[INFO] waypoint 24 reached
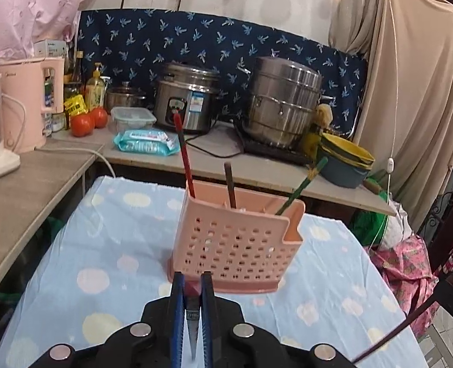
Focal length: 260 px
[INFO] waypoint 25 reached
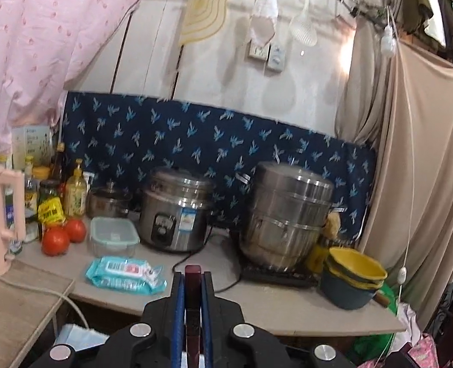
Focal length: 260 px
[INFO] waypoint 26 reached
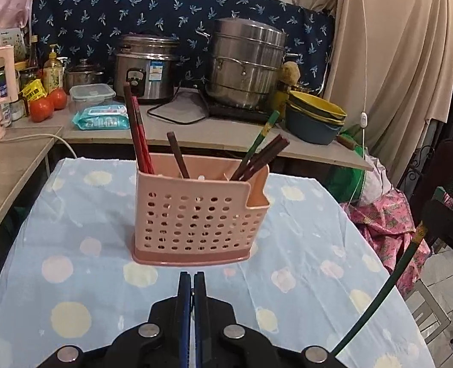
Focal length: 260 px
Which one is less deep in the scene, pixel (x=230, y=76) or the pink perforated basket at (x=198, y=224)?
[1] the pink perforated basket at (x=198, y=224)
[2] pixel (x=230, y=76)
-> 1
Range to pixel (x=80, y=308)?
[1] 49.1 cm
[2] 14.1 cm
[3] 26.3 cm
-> 3
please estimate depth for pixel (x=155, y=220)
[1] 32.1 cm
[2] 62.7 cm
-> 1
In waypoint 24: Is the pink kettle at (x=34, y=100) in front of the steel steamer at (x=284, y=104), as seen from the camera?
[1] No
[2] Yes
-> 2
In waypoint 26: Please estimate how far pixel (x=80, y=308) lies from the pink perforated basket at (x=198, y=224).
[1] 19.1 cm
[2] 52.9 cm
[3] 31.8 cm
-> 1
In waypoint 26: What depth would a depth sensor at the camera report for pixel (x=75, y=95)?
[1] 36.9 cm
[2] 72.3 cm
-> 2
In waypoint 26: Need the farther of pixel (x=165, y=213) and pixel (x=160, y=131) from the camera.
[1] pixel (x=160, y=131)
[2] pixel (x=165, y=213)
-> 1
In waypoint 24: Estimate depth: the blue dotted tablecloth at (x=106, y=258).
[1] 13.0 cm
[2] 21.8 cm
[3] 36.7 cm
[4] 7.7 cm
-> 3
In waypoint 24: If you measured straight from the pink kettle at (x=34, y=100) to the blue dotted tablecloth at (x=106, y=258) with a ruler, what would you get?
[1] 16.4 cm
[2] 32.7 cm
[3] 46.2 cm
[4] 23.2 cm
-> 3
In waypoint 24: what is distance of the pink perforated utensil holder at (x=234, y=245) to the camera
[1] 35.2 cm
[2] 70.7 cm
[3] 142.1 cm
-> 1
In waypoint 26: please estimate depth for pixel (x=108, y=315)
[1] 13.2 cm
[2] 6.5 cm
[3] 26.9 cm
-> 3
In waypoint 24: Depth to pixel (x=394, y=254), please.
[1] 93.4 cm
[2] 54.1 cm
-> 1
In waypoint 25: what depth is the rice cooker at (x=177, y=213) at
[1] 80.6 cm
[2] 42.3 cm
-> 1
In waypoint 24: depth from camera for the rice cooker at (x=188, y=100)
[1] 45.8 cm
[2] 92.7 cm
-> 2
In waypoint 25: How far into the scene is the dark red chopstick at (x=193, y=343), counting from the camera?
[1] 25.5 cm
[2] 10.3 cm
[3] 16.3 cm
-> 2
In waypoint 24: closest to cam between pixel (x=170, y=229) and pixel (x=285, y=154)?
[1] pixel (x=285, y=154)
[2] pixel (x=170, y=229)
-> 2
